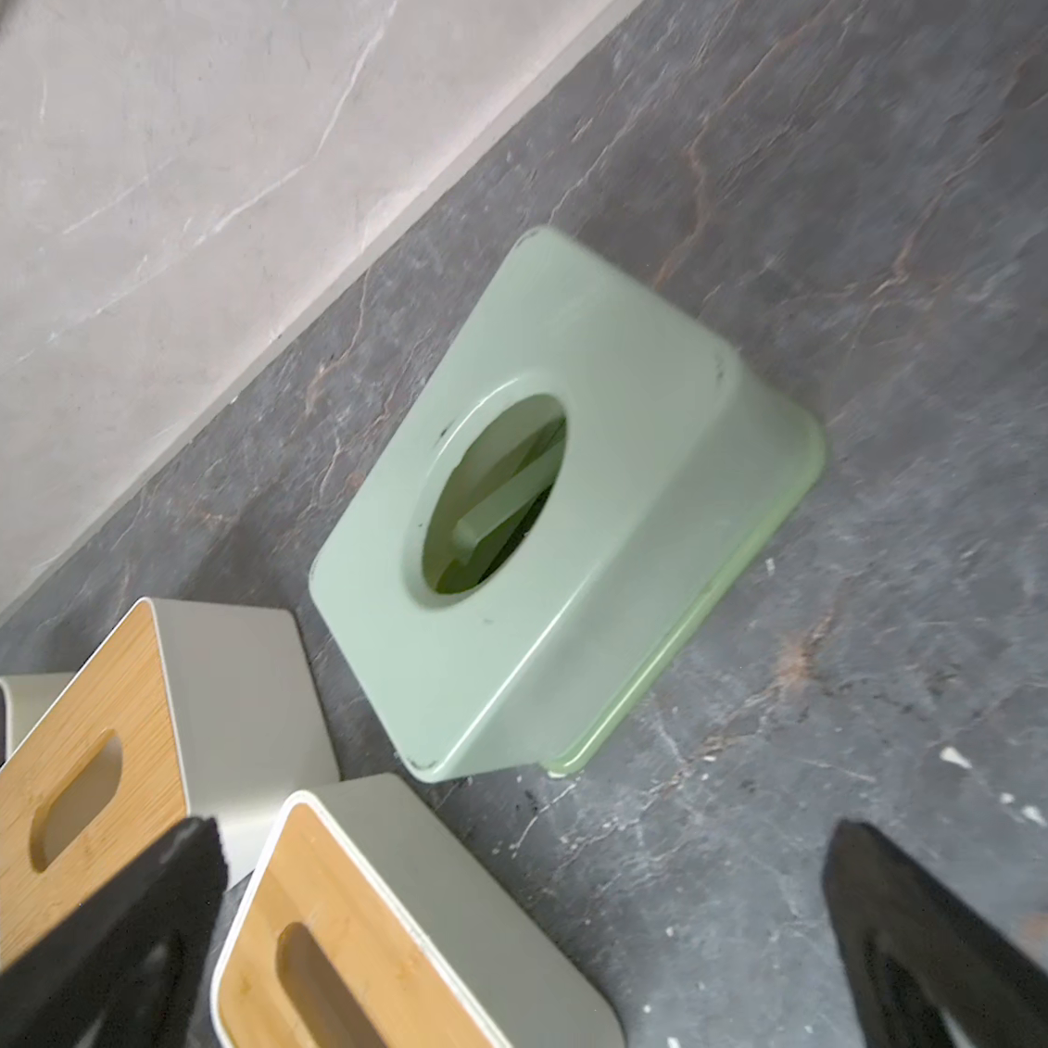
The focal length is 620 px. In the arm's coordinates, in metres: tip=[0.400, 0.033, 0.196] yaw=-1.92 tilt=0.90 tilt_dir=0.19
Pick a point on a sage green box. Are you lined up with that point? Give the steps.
Sage green box: at (594, 466)
Going straight down, the gripper lands at: (794, 750)
Error right in the picture ≈ -0.032 m
Error up in the picture ≈ 0.086 m
Picture right, in the arm's axes = (cos(yaw), sin(yaw)) = (cos(-1.92), sin(-1.92)) = (-0.342, -0.940)
Picture up, in the arm's axes = (-sin(yaw), cos(yaw)) = (0.940, -0.342)
Move = error right * picture right + error up * picture up = -0.032 * (-0.342, -0.940) + 0.086 * (0.940, -0.342) = (0.092, 0.001) m
New position = tip + move = (0.400, 0.033) + (0.092, 0.001) = (0.492, 0.034) m
Distance to move = sqrt(0.092^2 + 0.001^2) = 0.092 m
Lined up (within 0.02 m)? 0.092 >= 0.02, so no
